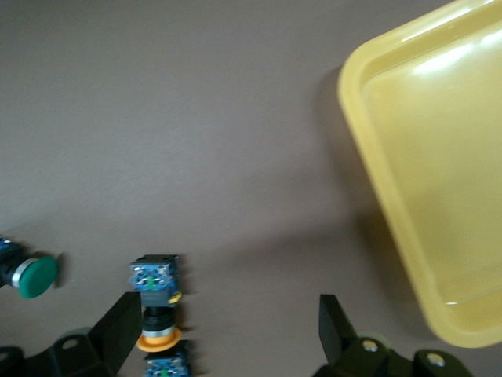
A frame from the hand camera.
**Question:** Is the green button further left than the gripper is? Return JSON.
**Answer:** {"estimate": true}

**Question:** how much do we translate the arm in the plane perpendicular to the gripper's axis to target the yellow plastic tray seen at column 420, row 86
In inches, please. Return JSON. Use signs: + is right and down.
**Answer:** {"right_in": 6.1, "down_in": -5.3}

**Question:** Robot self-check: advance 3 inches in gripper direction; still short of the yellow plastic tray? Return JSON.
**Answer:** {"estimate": true}

